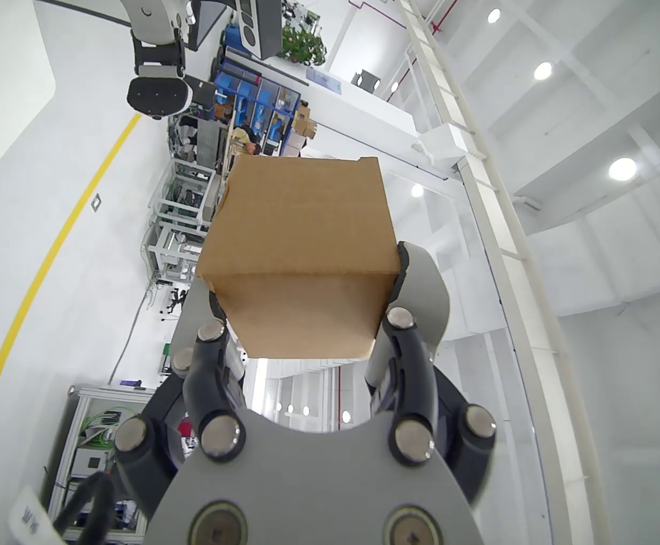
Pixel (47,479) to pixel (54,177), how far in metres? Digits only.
2.55
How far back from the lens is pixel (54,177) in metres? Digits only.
1.39
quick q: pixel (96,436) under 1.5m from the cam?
no
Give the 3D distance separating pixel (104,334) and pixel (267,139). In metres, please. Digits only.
3.87
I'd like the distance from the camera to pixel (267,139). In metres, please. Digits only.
4.55
